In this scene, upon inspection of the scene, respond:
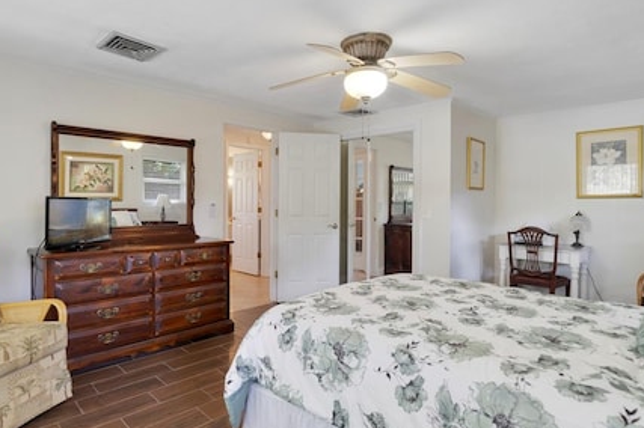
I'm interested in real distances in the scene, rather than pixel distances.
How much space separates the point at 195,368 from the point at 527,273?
3.41 m

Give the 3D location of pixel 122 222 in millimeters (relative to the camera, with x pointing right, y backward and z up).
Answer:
(-1780, -3383, -73)

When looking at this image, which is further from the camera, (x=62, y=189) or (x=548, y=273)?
(x=548, y=273)

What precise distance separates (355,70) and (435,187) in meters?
2.21

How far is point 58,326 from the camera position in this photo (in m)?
2.33

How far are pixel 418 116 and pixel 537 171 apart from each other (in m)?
1.70

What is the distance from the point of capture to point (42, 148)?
2954 mm

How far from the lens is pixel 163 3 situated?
81.4 inches

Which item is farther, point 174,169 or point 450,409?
point 174,169

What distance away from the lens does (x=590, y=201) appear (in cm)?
450

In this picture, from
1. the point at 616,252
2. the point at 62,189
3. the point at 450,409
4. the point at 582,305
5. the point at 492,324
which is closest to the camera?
the point at 450,409

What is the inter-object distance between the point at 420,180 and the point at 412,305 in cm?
242

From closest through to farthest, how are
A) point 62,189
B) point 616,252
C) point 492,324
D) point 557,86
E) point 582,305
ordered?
point 492,324 < point 582,305 < point 62,189 < point 557,86 < point 616,252

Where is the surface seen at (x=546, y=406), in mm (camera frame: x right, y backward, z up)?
(661, -1206, -568)

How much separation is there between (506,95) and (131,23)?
135 inches

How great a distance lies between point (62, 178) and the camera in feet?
10.0

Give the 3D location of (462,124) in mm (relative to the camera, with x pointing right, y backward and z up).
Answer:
(1522, -4337, 986)

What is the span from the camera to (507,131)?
5.00m

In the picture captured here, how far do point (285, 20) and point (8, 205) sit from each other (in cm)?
246

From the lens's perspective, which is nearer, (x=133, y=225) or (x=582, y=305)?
(x=582, y=305)

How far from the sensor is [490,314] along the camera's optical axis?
2.02 m

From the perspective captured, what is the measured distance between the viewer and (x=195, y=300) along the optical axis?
3.43 meters

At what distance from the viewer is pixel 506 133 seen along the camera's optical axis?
501cm
